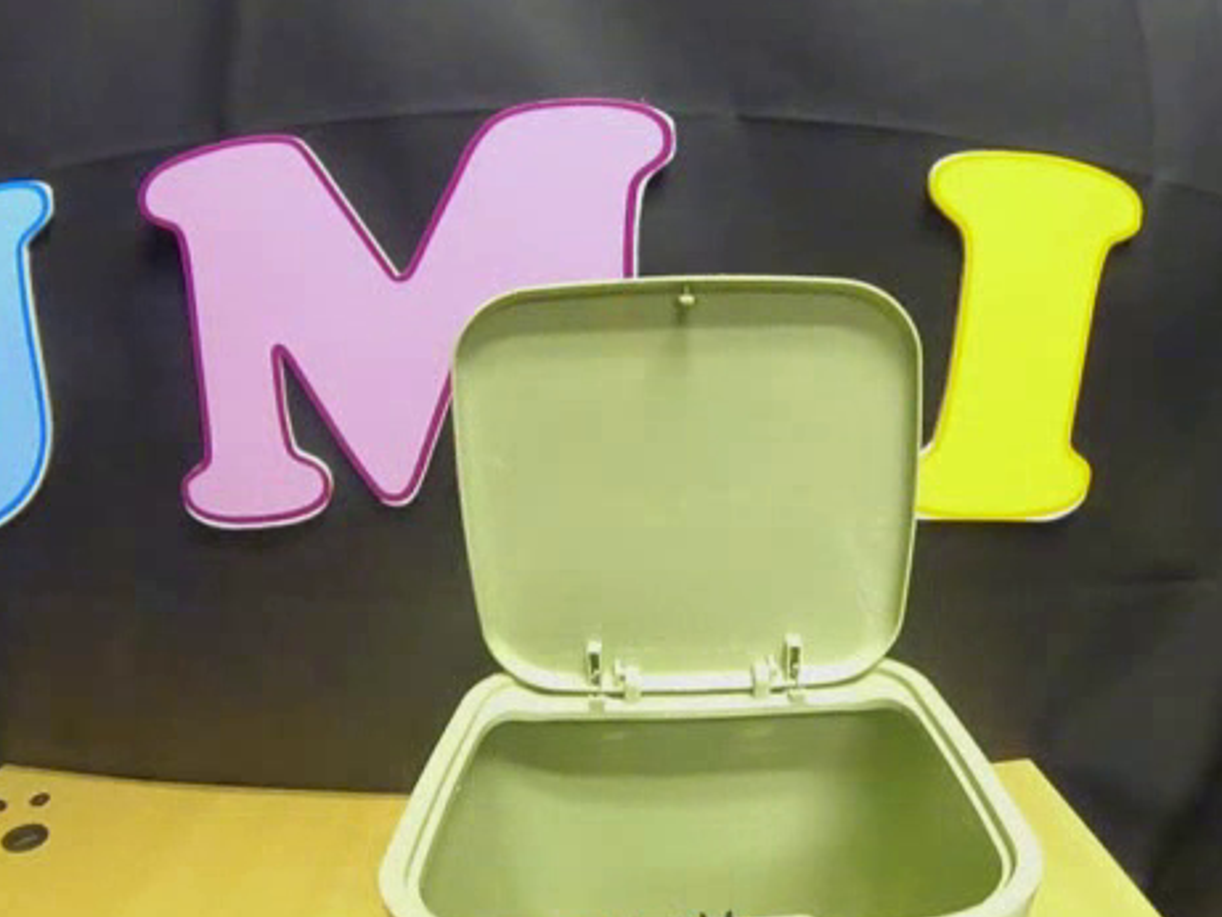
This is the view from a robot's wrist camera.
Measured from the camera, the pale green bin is 41.3 cm away.
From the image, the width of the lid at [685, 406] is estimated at 19.6 cm.
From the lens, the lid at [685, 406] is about 34.2 cm away.
